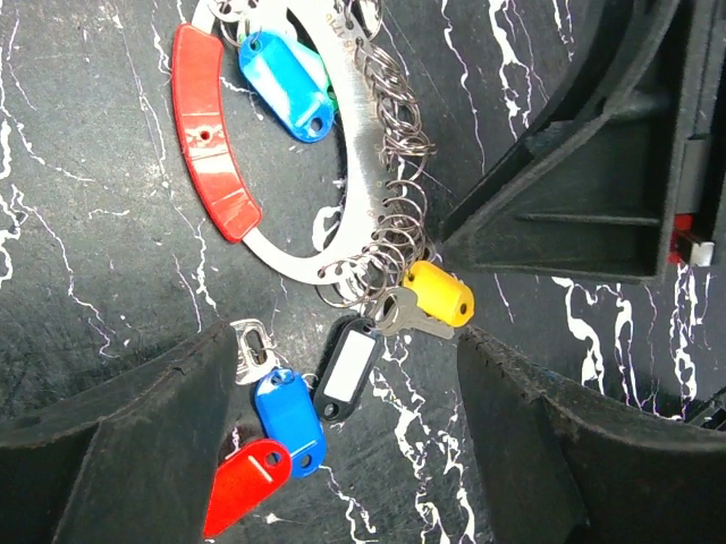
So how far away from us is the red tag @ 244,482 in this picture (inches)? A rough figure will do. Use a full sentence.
The depth of the red tag @ 244,482 is 7 inches.
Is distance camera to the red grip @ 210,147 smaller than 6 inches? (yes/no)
No
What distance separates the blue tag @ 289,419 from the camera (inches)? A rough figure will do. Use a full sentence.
The blue tag @ 289,419 has a depth from the camera of 8 inches.
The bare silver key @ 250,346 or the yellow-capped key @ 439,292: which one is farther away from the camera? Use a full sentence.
Of the bare silver key @ 250,346 and the yellow-capped key @ 439,292, the one sitting further away is the yellow-capped key.
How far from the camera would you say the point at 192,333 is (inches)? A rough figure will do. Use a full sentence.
Measured from the camera, the point at 192,333 is 7 inches away.
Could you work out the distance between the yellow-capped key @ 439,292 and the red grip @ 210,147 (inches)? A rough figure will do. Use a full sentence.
The direct distance between the yellow-capped key @ 439,292 and the red grip @ 210,147 works out to 5 inches.
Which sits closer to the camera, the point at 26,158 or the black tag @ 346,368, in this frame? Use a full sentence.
Of the point at 26,158 and the black tag @ 346,368, the shallower in depth is the point at 26,158.
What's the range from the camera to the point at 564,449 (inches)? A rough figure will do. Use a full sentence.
The depth of the point at 564,449 is 3 inches.
